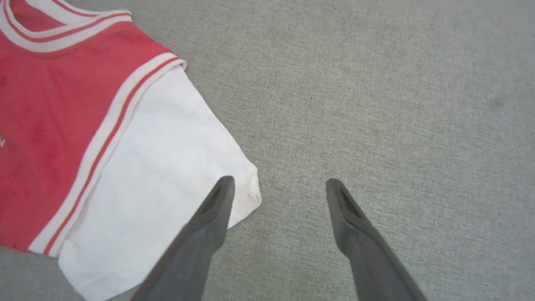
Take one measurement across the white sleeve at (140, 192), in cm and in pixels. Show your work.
Real size ≈ 13.4 cm
Edge pixels: (60, 253), (226, 129)
Size in the image = √((226 - 60)² + (253 - 129)²) = 207 px
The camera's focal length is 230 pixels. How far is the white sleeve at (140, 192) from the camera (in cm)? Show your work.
Distance from the camera = focal length · real size / size in the image = 230 · 13.4 / 207 = 14.9 cm
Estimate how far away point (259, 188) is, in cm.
15.8
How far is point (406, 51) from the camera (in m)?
0.199
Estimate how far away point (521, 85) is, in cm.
19.6
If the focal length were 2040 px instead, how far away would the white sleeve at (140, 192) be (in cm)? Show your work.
Distance from the camera = focal length · real size / size in the image = 2040 · 13.4 / 207 = 132.1 cm
